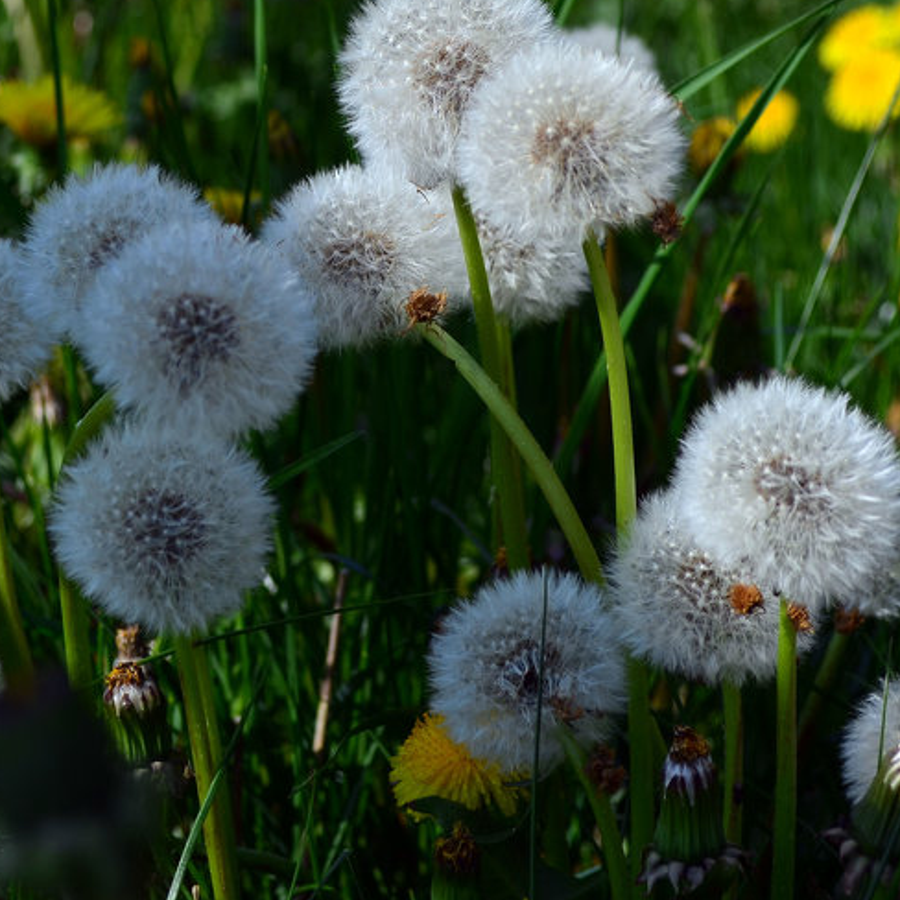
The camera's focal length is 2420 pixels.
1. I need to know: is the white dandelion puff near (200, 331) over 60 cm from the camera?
No.
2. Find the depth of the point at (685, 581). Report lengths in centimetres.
The depth is 40.7 cm.
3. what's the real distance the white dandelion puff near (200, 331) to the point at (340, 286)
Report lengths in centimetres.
About 4.4 cm apart.
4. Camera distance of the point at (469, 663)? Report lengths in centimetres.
Looks like 41.8 cm.
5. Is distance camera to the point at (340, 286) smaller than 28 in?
Yes.
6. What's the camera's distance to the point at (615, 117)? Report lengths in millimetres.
Estimated at 393 mm.
